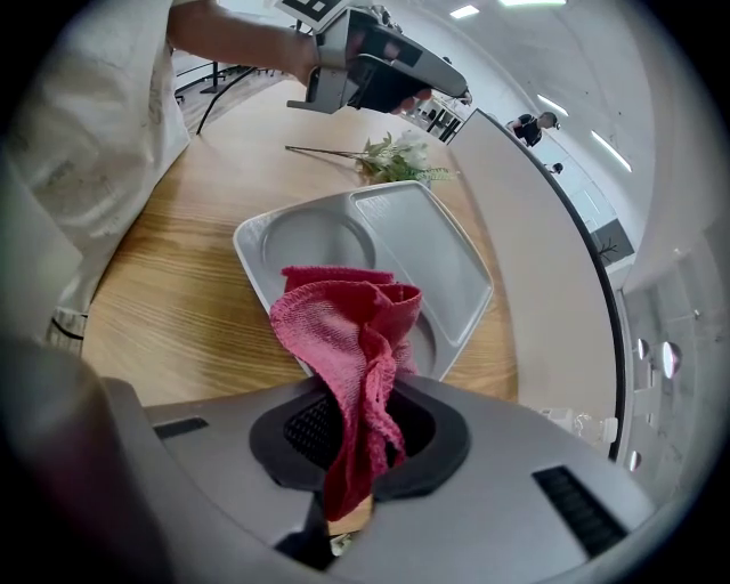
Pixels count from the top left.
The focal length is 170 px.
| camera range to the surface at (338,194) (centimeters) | 16.6 |
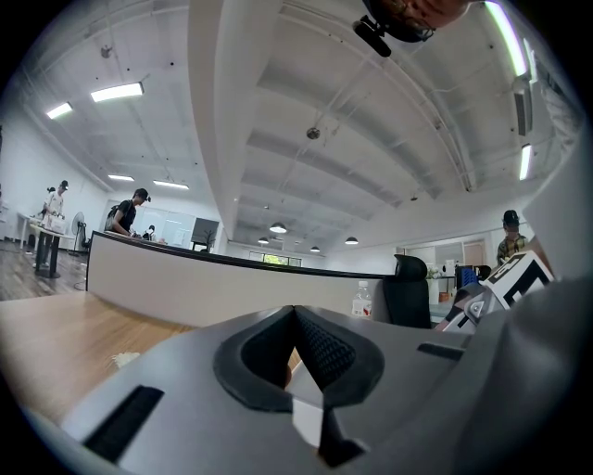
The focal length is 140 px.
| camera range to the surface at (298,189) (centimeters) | 451.5 |
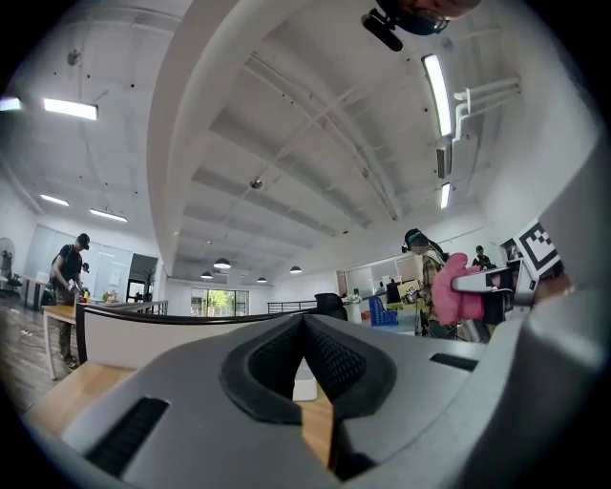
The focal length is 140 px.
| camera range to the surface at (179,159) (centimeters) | 185.0 |
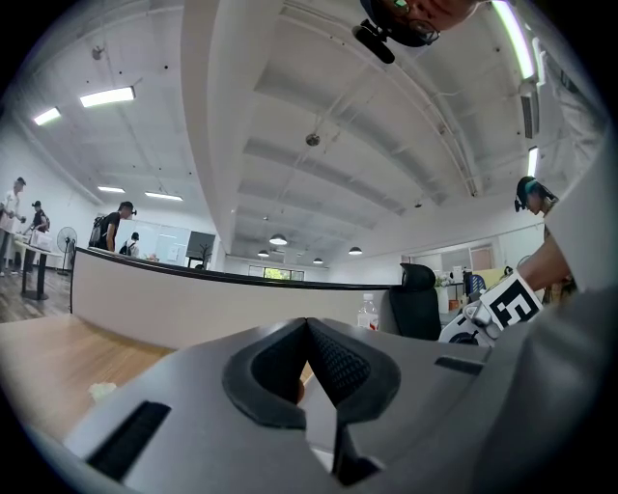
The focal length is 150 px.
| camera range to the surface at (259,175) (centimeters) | 352.6 |
